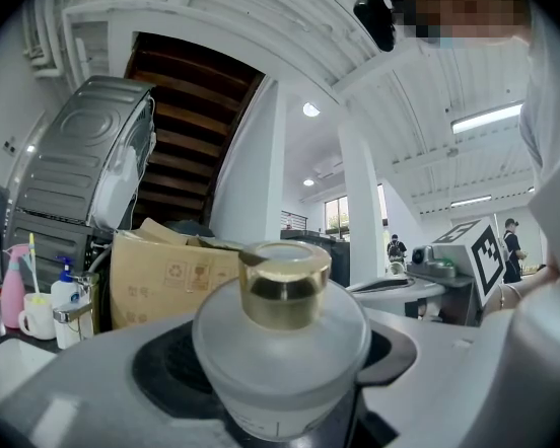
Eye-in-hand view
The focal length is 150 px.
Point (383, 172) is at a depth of 251cm.
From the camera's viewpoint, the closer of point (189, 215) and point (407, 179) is point (189, 215).
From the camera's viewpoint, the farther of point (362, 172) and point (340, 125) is point (340, 125).
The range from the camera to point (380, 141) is 205cm.
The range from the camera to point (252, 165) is 119cm.
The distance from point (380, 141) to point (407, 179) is 156cm.
